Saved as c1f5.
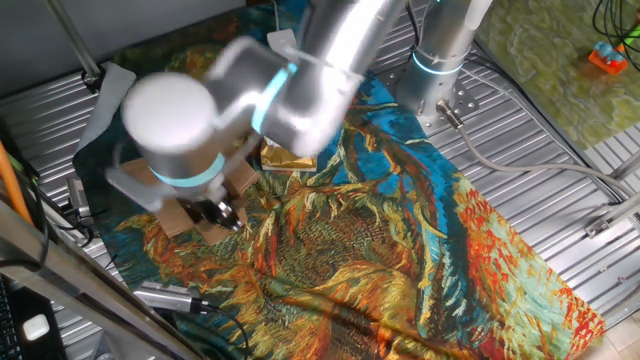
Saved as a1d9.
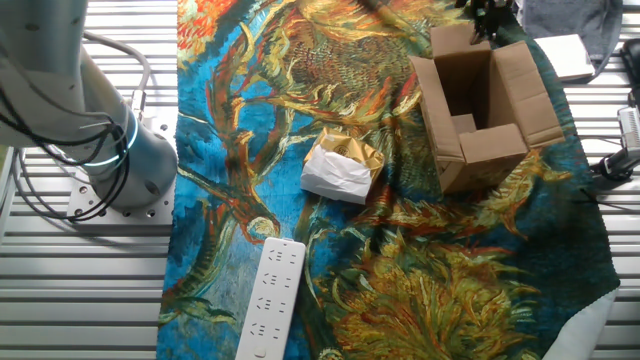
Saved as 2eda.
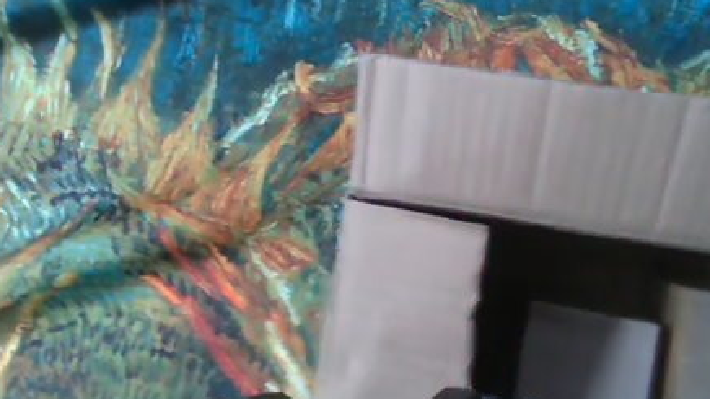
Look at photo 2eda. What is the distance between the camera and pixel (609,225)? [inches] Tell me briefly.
The scene depth at pixel (609,225) is 10.5 in.

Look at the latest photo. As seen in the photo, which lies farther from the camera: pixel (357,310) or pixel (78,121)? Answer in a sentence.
Between pixel (357,310) and pixel (78,121), the greater distance from the camera belongs to pixel (78,121).

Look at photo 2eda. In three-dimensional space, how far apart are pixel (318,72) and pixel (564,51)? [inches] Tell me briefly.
The distance separating pixel (318,72) and pixel (564,51) is roughly 5.5 in.

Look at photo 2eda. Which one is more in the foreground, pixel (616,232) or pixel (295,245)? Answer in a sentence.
Between pixel (616,232) and pixel (295,245), the one that comes first in depth is pixel (616,232).

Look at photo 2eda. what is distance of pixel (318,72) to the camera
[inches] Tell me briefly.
Pixel (318,72) appears at a camera distance of 17.0 in.

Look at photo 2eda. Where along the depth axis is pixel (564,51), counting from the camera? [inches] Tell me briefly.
The camera is separated from pixel (564,51) by 16.0 in.

